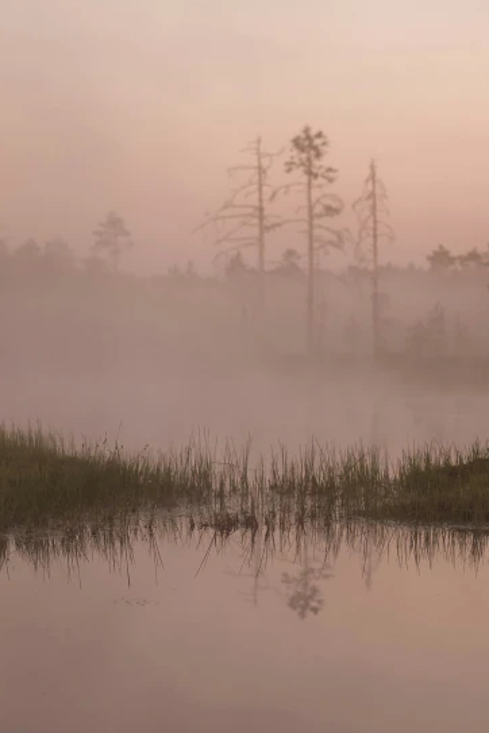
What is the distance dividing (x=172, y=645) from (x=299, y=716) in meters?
2.00

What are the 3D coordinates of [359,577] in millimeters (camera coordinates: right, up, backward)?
(1334, -2429, -12730)

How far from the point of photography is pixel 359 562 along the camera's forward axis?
533 inches

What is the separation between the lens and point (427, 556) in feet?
45.4

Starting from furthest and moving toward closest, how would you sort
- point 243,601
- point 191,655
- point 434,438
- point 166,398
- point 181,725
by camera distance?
point 166,398 → point 434,438 → point 243,601 → point 191,655 → point 181,725

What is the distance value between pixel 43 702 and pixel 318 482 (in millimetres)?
10010

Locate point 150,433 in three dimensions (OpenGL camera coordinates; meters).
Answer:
(-2.83, -2.03, -33.14)

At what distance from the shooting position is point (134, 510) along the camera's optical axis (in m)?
16.7

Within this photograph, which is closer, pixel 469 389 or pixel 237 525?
pixel 237 525

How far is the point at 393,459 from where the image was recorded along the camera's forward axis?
2523 cm

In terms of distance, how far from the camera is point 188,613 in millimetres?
11142

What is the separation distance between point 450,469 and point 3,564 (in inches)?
323

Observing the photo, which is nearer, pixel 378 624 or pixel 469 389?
pixel 378 624

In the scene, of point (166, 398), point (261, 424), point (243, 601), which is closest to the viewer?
point (243, 601)

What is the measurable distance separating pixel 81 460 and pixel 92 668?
975 cm

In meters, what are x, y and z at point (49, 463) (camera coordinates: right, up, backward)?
(-3.26, -1.62, -18.43)

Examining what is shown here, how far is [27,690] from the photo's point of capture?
8.89m

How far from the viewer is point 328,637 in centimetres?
1029

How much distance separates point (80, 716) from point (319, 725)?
179 cm

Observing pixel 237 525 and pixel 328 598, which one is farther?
pixel 237 525

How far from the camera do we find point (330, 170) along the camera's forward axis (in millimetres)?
67747

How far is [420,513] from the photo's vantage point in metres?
16.2

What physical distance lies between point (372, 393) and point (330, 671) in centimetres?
4481
